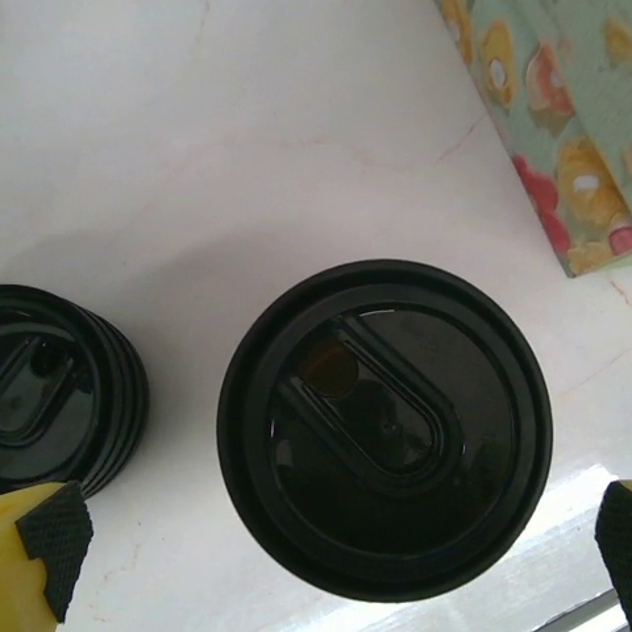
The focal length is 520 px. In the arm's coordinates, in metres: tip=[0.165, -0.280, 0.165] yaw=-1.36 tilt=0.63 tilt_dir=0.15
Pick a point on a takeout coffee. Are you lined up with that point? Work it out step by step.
Takeout coffee: at (382, 428)
Spot straight below the gripper: (334, 482)
Error right in the image ≈ 0.012 m
Error up in the image ≈ 0.012 m
Image right, in the arm's axes = (cos(yaw), sin(yaw)) = (cos(-1.36), sin(-1.36)) = (0.209, -0.978)
Image up, in the arm's axes = (-sin(yaw), cos(yaw)) = (0.978, 0.209)
Move = error right × image right + error up × image up = 0.012 × (0.209, -0.978) + 0.012 × (0.978, 0.209) = (0.014, -0.009) m
Goal = tip + move = (0.165, -0.280) + (0.014, -0.009) = (0.179, -0.289) m
Distance to move = √(0.014² + (-0.009)²) = 0.017 m
Lined up (within 0.02 m)? 0.017 < 0.02, so yes
